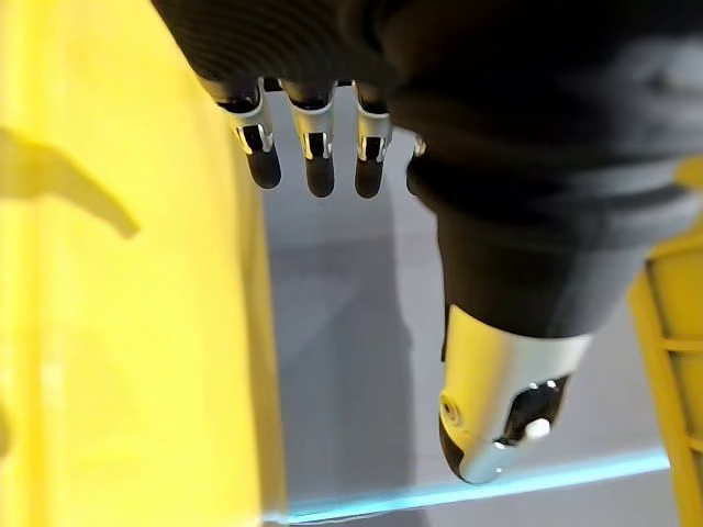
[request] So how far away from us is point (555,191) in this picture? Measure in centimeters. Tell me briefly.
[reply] From the viewpoint of this photo, point (555,191) is 5.1 cm away.
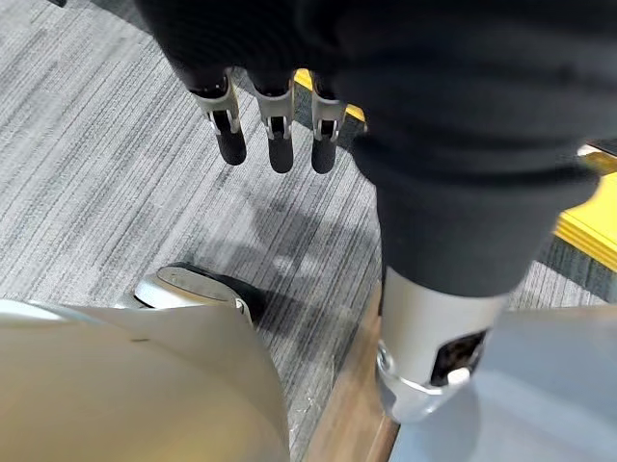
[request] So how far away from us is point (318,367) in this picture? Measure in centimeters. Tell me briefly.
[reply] From the viewpoint of this photo, point (318,367) is 54.0 cm away.
